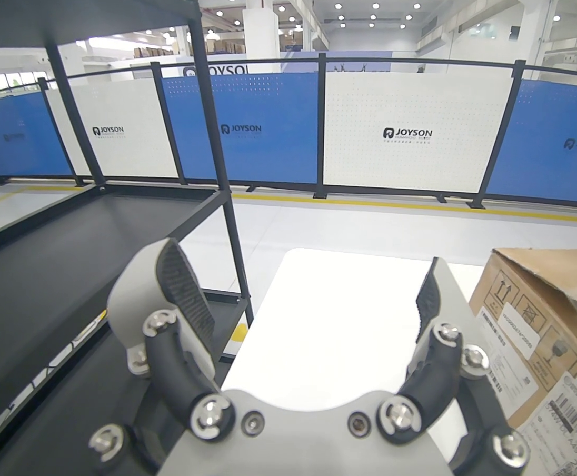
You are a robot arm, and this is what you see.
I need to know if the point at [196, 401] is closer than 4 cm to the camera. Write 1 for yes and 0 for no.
0
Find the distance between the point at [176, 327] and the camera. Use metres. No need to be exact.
Somewhere near 0.08 m.
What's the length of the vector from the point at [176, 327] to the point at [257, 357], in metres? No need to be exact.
They're about 0.30 m apart.
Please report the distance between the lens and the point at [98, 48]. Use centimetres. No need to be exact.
About 320 cm.
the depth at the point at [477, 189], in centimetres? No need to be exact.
Estimated at 222 cm.
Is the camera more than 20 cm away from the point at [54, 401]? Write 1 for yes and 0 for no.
1
